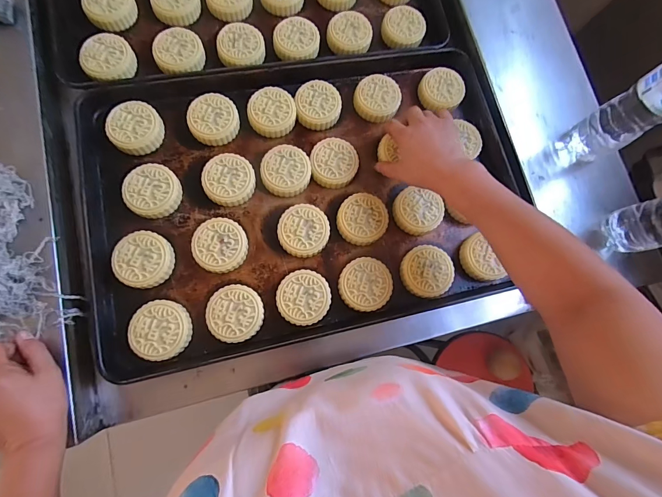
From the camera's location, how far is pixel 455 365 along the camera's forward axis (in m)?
0.92

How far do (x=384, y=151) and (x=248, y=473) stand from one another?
0.43 m

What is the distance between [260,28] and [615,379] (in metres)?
0.63

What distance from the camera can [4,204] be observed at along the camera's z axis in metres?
0.41

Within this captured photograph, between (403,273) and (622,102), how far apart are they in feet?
1.19

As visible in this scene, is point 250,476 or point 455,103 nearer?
point 250,476

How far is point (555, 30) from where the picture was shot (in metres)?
0.58

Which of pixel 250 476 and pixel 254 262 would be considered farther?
pixel 254 262

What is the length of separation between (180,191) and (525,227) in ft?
1.41

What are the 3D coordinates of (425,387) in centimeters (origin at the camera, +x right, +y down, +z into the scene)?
(6.9, 10.2, 25.6)

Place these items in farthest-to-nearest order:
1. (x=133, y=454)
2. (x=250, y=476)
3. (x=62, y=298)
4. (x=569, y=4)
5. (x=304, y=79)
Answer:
1. (x=133, y=454)
2. (x=569, y=4)
3. (x=304, y=79)
4. (x=62, y=298)
5. (x=250, y=476)

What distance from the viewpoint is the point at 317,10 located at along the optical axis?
57.6cm

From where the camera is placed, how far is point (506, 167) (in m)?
0.53

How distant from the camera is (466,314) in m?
0.53

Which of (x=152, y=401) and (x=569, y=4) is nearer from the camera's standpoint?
(x=152, y=401)

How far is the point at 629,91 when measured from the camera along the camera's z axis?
44.5 cm

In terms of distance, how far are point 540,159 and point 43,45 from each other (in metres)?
0.75

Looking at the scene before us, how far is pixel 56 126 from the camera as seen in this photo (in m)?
0.49

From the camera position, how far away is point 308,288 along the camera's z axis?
1.494 feet

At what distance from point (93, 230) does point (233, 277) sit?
0.613ft

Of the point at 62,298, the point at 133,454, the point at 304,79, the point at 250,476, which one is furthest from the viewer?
the point at 133,454

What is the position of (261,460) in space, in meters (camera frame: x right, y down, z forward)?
(-0.047, 0.143, 0.235)

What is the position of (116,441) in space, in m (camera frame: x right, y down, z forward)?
(-0.720, 0.648, 1.172)
